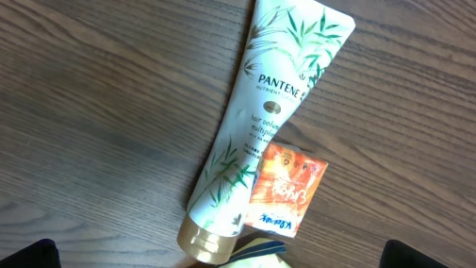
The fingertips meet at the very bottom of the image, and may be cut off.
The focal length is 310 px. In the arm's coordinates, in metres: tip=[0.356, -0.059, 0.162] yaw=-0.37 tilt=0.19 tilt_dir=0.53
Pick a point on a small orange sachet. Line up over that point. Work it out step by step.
Small orange sachet: pixel (286, 192)
Spot straight below the gripper: (188, 128)
Error right in the picture: about 0.077 m
Error up in the picture: about -0.047 m
Picture right, in the arm's axes = (cos(yaw), sin(yaw)) = (cos(-0.37), sin(-0.37)) = (0.932, -0.362)
Picture up, in the arm's axes = (-sin(yaw), cos(yaw)) = (0.362, 0.932)
Move = error right * picture right + error up * picture up = 0.077 * (0.932, -0.362) + (-0.047) * (0.362, 0.932) = (0.055, -0.072) m
New position = tip + move = (0.356, -0.059) + (0.055, -0.072) = (0.411, -0.131) m
Distance to move = sqrt(0.055^2 + (-0.072)^2) = 0.091 m
Lined up before the move (within 0.02 m)? 0.091 >= 0.02, so no
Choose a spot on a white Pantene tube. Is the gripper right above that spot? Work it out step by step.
White Pantene tube: pixel (266, 119)
Spot straight below the gripper: (188, 128)
Error right in the picture: about 0.051 m
Error up in the picture: about 0.018 m
Picture right, in the arm's axes = (cos(yaw), sin(yaw)) = (cos(-0.37), sin(-0.37)) = (0.932, -0.362)
Picture up, in the arm's axes = (-sin(yaw), cos(yaw)) = (0.362, 0.932)
Move = error right * picture right + error up * picture up = 0.051 * (0.932, -0.362) + 0.018 * (0.362, 0.932) = (0.054, -0.002) m
New position = tip + move = (0.356, -0.059) + (0.054, -0.002) = (0.410, -0.061) m
Distance to move = sqrt(0.054^2 + (-0.002)^2) = 0.054 m
Lined up (within 0.02 m)? 0.054 >= 0.02, so no
